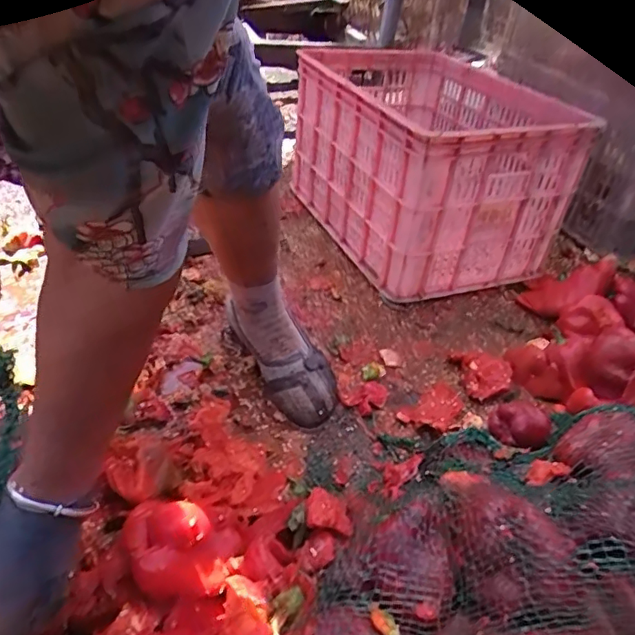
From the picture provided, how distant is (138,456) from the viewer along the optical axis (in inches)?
19.44

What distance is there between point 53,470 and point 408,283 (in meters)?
0.62

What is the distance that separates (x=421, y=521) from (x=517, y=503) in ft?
0.25

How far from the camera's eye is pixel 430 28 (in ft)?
7.13

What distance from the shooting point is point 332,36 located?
68.81 inches

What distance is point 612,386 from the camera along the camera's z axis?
0.70 meters

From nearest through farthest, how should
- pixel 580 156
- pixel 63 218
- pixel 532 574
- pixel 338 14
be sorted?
pixel 63 218 < pixel 532 574 < pixel 580 156 < pixel 338 14

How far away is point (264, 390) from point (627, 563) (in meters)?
0.46

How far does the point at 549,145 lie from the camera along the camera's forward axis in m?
0.84

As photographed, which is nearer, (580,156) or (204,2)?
(204,2)

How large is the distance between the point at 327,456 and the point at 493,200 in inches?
19.60

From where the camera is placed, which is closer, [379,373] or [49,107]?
[49,107]

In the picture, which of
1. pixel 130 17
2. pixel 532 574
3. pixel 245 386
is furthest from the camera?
pixel 245 386

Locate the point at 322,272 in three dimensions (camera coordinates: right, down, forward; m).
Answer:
(0.009, -0.080, 0.944)

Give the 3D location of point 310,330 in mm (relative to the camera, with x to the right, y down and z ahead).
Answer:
(-10, 20, 816)

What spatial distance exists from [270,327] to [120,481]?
0.27m

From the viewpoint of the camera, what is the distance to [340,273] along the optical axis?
0.96 metres

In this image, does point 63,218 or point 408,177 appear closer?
point 63,218

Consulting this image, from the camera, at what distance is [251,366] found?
2.430 feet

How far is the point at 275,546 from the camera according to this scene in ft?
1.49

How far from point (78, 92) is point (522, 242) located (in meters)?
0.89

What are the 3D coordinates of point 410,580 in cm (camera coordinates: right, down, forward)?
(6.9, 19.6, 39.5)

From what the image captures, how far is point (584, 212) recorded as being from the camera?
43.93 inches
